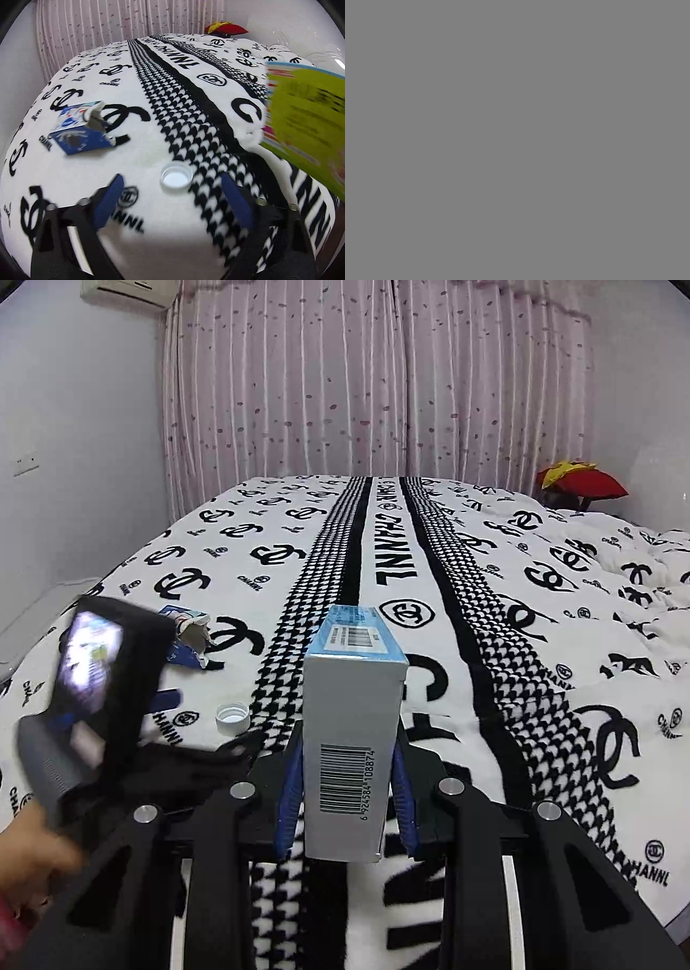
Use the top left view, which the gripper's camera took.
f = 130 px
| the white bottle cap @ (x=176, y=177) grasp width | 0.033 metres |
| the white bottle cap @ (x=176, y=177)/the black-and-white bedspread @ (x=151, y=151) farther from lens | The black-and-white bedspread |
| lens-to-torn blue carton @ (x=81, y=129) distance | 0.118 metres |
